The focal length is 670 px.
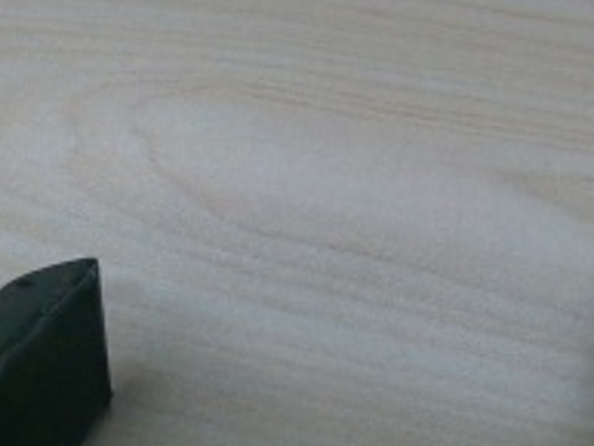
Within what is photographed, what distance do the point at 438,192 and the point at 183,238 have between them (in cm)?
4.6

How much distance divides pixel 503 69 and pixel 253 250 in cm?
6.3

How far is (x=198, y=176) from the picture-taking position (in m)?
0.124

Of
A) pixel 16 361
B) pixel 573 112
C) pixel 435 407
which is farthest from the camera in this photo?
pixel 573 112

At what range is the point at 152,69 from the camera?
5.40 inches

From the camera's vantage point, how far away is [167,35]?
14.2 cm

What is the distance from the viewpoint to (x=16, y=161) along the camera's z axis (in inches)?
5.00

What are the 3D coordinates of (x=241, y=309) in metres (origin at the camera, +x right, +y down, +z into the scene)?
(-0.009, 0.014, 0.111)

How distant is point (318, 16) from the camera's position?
14.3cm

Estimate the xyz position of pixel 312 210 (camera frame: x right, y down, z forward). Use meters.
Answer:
(0.003, -0.002, 0.120)

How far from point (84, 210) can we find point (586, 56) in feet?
0.338

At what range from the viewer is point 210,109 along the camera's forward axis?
13.2cm

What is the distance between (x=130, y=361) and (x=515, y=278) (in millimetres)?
65

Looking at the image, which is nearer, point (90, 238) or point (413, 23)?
point (90, 238)

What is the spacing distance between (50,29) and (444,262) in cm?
9.5

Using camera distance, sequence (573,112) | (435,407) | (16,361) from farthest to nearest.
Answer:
(573,112) → (435,407) → (16,361)

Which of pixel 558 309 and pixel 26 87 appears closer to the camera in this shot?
pixel 558 309

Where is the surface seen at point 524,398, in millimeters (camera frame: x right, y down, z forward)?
(35, 27, 102)

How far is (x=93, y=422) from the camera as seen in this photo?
0.308 ft

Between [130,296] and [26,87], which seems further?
[26,87]

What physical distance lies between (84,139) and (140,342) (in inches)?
1.70

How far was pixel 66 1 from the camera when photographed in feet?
0.481

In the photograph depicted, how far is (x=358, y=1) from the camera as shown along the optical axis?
5.70 inches
